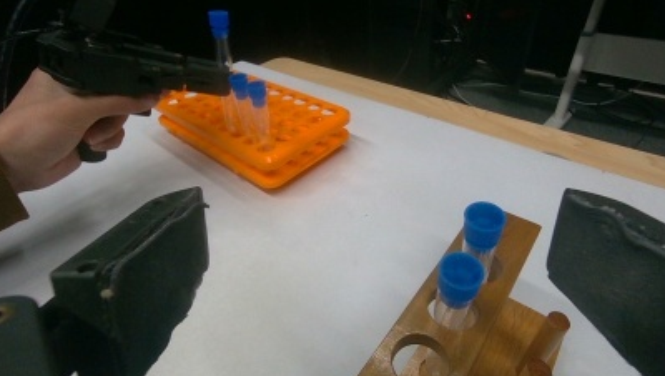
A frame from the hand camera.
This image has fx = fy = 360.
Prompt: Please tell me the depth of the point at (x=637, y=360) as seen from the camera.
Response: 6.7 cm

Prompt: Tell me whether the point at (x=433, y=137) is closer to the camera than the wooden rack at (x=453, y=340). (yes/no)
Response: No

Prompt: I want to know how far the point at (x=118, y=153) is from the camera.
Response: 45.0 cm

Prompt: Checking: how far is the point at (x=649, y=155) from my camera right now?
Response: 40.0 cm

Prompt: Camera-to-point at (x=532, y=20) range?
Response: 140.8 cm

Prompt: Measure how far the wooden rack at (x=453, y=340) and the point at (x=649, y=155) are from each other.
Response: 41.1 cm

Prompt: How far back from the lens is the point at (x=175, y=296)?
Response: 7.5 cm

